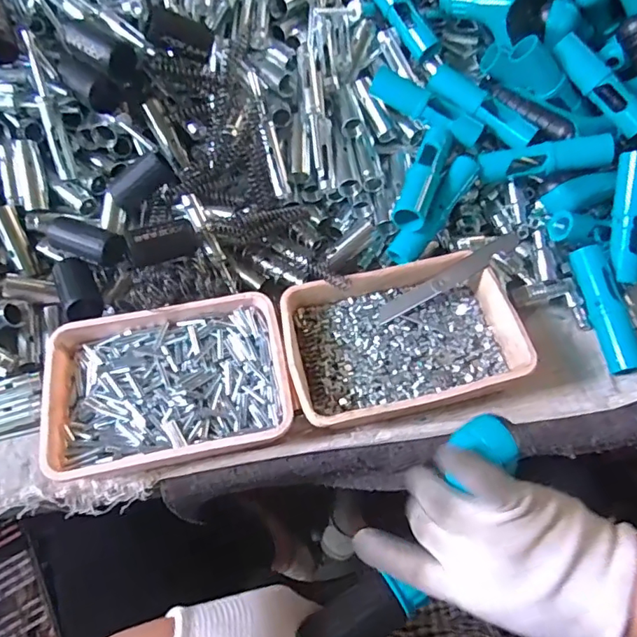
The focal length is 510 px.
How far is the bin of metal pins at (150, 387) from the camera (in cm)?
44.4
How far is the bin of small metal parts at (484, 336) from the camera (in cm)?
46.2
